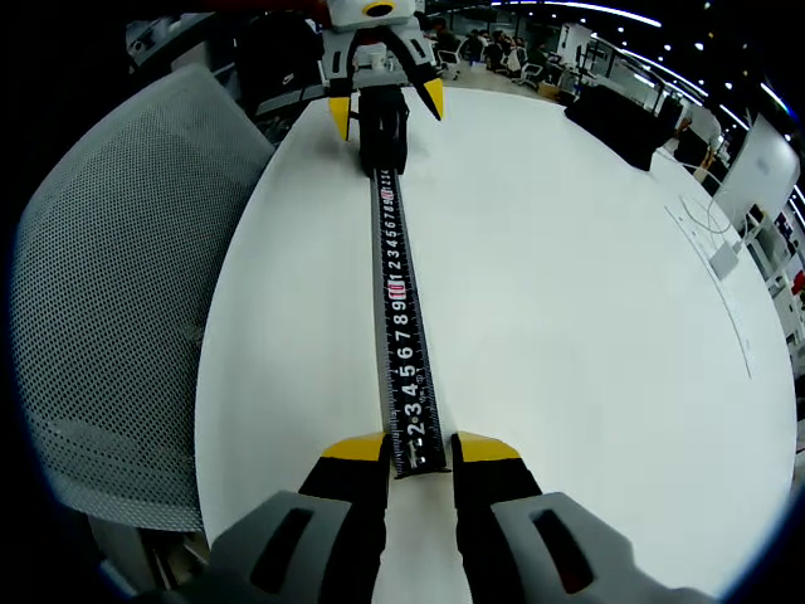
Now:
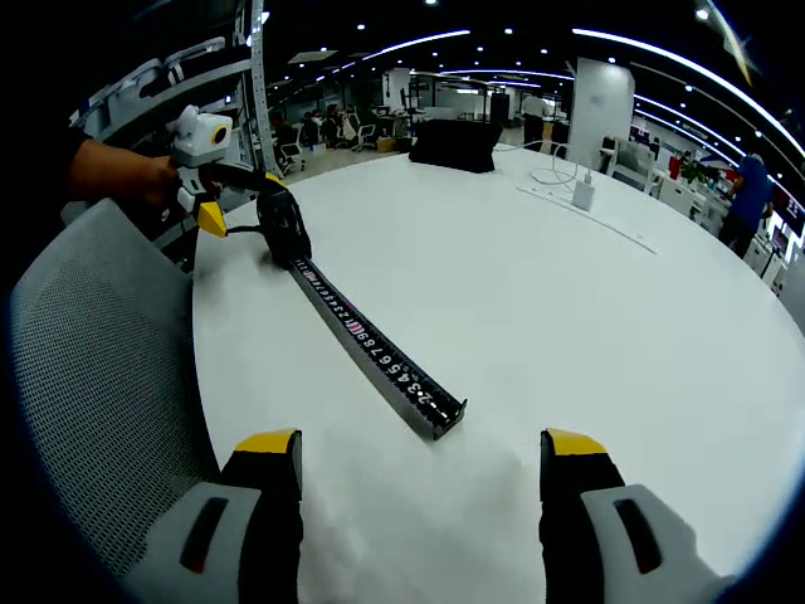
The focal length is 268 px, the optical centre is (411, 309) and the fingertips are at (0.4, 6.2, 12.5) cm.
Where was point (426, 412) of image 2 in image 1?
[405, 447]
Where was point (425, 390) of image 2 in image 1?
[422, 420]
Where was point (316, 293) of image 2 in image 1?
[379, 222]
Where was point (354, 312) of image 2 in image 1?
[407, 268]
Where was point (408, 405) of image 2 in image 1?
[392, 427]
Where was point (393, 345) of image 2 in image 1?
[423, 338]
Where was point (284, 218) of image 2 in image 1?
[381, 120]
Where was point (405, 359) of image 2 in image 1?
[426, 366]
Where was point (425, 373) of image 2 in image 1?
[434, 400]
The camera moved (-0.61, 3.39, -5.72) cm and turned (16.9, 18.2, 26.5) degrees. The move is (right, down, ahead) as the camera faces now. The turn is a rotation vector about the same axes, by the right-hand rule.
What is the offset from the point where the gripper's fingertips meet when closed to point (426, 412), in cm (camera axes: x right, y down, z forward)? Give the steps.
In image 1: (405, 447)
Lens distortion: small
With the camera's turn undone = (405, 447) rotated by (-16.9, -18.2, -26.5) degrees = (410, 577)
Parallax in y = 577 − 412 = 165 px
Pixels from centre = 577 − 309 = 268 px
Depth = (focal length × move down − pixels from centre × move ahead) / parallax = (268 × 3.39 − 268 × (-5.72)) / 165 = (908.52 − (-1532.96)) / 165 = 2441.48 / 165 = 14.8 cm
Right of the camera ≈ 0.8 cm
Down from the camera ≈ 6.0 cm
Offset = (right, down, depth) − fingertips = (0.8, 6.0, 14.8) − (0.4, 6.2, 12.5) = (0.4, -0.2, 2.3) cm
Between the fingers? no
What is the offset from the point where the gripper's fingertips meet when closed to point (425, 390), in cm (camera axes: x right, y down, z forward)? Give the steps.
In image 1: (422, 420)
Lens distortion: small
With the camera's turn undone = (422, 420) rotated by (-16.9, -18.2, -26.5) degrees = (412, 528)
Parallax in y = 528 − 390 = 138 px
Pixels from centre = 528 − 309 = 219 px
Depth = (focal length × move down − pixels from centre × move ahead) / parallax = (268 × 3.39 − 219 × (-5.72)) / 138 = (908.52 − (-1252.68)) / 138 = 2161.2 / 138 = 15.7 cm
Right of the camera ≈ 0.8 cm
Down from the camera ≈ 4.9 cm
Offset = (right, down, depth) − fingertips = (0.8, 4.9, 15.7) − (0.4, 6.2, 12.5) = (0.4, -1.3, 3.2) cm
Between the fingers? no
